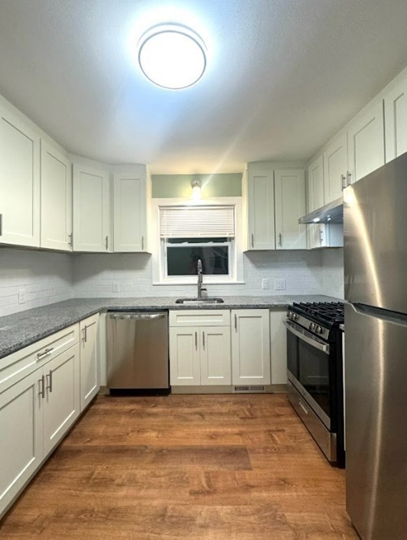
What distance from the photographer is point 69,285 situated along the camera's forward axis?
9.99 ft

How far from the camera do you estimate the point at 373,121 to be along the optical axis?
1.72m

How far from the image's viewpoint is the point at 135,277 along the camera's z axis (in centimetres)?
314

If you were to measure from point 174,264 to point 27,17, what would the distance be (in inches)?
95.3

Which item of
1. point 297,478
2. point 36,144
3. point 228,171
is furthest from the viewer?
point 228,171

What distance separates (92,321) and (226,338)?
1.25 metres

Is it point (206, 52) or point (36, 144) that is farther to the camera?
point (36, 144)

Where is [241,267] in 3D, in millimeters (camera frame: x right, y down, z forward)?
(445, -38, 3168)

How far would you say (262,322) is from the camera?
8.46ft

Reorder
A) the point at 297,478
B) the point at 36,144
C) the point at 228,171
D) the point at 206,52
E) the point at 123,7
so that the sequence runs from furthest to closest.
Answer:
1. the point at 228,171
2. the point at 36,144
3. the point at 297,478
4. the point at 206,52
5. the point at 123,7

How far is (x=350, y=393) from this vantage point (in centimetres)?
125

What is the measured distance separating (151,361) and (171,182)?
2006 mm

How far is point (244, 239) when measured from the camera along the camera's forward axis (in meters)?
3.06

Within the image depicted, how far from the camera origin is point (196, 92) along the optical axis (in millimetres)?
1618

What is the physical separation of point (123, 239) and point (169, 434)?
1.87m

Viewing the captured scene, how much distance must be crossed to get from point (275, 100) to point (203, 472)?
2395 mm

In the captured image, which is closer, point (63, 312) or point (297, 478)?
point (297, 478)

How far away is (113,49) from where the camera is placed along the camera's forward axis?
1278mm

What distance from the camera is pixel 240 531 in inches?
51.5

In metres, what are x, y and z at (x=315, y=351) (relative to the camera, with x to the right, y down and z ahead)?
(0.79, 0.57, 1.93)

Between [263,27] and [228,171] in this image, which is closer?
[263,27]

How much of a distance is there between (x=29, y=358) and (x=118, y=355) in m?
1.17

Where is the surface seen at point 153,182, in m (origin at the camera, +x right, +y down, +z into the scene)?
(-0.60, -1.05, 3.14)
